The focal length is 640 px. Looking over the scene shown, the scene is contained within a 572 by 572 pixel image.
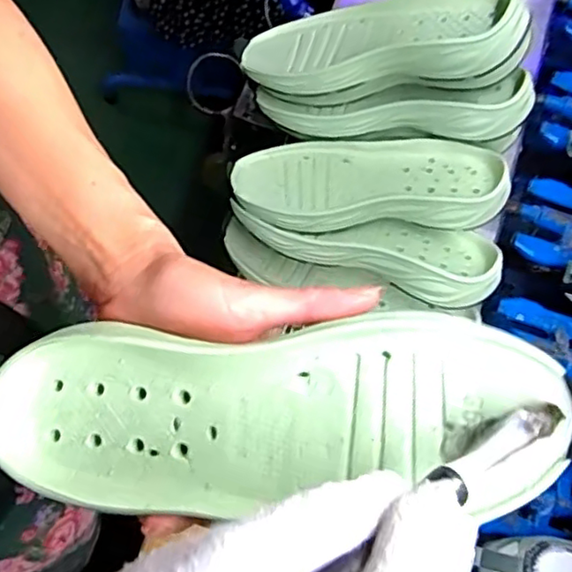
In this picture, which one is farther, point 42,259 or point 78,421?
point 42,259

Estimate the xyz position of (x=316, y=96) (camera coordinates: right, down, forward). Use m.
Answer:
(0.027, -0.167, 0.565)

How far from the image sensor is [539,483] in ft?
0.850

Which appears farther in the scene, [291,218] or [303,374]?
[291,218]

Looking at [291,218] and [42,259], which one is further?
[291,218]

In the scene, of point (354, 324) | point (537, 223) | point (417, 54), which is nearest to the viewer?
point (354, 324)

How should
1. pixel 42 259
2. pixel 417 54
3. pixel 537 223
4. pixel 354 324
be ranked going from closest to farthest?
pixel 354 324, pixel 42 259, pixel 417 54, pixel 537 223

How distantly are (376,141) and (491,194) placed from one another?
0.112 m

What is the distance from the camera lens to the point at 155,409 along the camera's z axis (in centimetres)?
28.7

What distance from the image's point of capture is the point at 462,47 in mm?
495

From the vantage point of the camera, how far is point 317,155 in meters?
0.590

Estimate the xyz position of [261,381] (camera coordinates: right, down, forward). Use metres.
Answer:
(-0.011, 0.041, 0.280)

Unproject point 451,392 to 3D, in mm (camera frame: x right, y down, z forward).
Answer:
(68, 44, 272)

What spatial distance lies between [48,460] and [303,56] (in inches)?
17.54

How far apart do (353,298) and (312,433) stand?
0.199 feet

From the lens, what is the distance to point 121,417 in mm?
288

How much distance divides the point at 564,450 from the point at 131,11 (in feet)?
3.630

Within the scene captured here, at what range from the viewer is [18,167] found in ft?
1.050

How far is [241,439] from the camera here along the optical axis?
0.282 metres

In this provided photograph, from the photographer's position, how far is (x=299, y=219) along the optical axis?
0.554 metres

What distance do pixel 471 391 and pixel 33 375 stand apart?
19.2cm

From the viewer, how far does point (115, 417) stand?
0.289 meters

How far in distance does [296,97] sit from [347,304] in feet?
1.118
